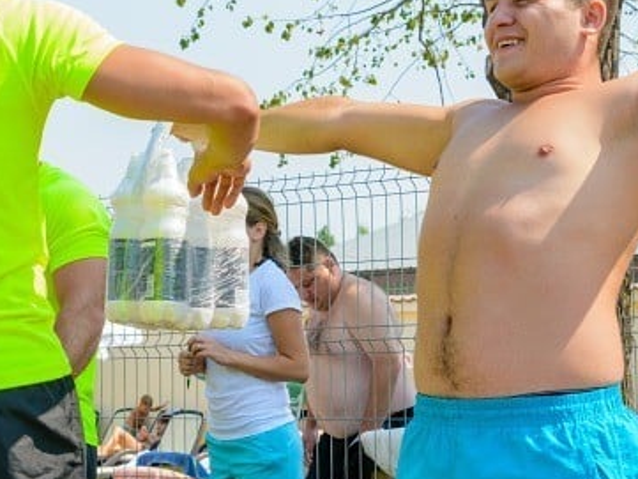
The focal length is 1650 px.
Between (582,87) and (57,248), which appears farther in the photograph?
(57,248)

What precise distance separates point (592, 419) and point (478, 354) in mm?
273

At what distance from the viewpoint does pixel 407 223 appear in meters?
7.80

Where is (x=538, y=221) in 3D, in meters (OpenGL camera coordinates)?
(0.47, 0.04, -3.59)

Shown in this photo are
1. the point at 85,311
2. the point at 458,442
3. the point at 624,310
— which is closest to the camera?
the point at 458,442

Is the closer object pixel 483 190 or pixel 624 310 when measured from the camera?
pixel 483 190

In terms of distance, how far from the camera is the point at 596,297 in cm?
359

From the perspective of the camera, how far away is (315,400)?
7869 millimetres

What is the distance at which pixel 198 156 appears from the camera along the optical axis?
3.48 metres

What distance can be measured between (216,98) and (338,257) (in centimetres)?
494

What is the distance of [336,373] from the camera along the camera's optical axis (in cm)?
775

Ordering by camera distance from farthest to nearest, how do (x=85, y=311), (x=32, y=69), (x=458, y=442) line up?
1. (x=85, y=311)
2. (x=458, y=442)
3. (x=32, y=69)

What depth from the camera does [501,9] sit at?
3.84 metres

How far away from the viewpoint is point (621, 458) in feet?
11.6

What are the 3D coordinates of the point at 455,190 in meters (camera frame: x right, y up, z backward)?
(0.31, 0.11, -3.77)

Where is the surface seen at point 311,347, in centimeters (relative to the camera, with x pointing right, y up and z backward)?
(-4, -51, -784)

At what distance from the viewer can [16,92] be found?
3.04 meters

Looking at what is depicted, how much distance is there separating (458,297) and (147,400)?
7.16 meters

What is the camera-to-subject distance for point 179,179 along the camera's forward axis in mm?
4131

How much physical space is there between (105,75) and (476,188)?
41.3 inches

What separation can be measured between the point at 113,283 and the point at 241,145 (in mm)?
1060

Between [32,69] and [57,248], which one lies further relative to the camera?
[57,248]

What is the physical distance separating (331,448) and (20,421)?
494 centimetres
